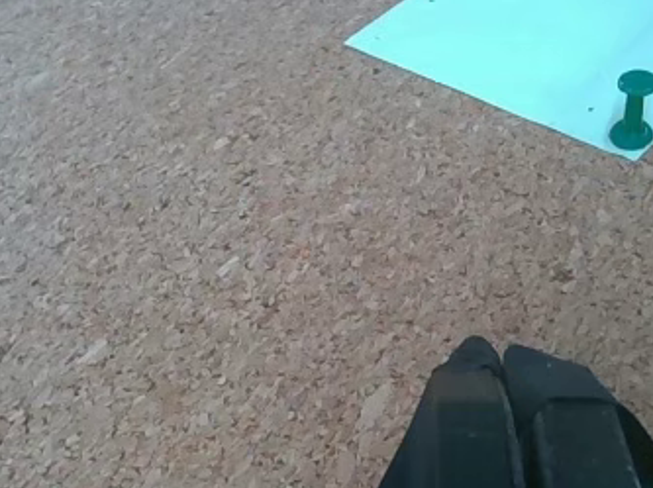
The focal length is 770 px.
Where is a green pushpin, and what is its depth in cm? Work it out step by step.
Location: (636, 110)
Edge pixels: (631, 150), (637, 70)
Apparent size = √((637 − 631)² + (150 − 70)²) = 80 px
True size ≈ 1.4 cm
Distance from the camera = focal length × true size / apparent size = 770 × 1.4 / 80 = 13.5 cm
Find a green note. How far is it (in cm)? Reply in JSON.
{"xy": [553, 18], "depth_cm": 16.2}
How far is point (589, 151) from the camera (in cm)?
13.4
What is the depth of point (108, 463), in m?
0.107
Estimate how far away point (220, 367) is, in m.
0.115
